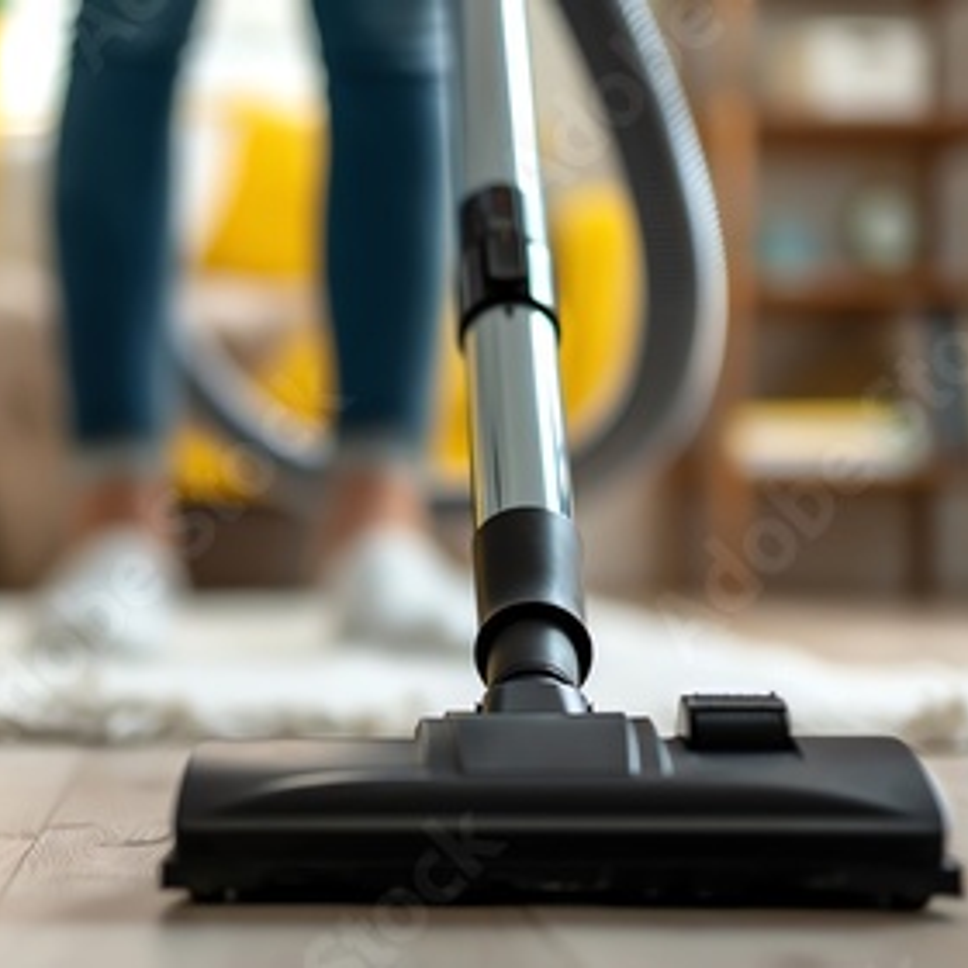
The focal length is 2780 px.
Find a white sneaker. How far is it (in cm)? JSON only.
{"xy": [108, 599], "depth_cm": 267.5}
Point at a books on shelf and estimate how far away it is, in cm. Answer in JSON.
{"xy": [831, 440], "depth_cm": 459.4}
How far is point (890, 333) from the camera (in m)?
4.761
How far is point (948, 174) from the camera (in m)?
4.879
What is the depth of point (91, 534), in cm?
273.5
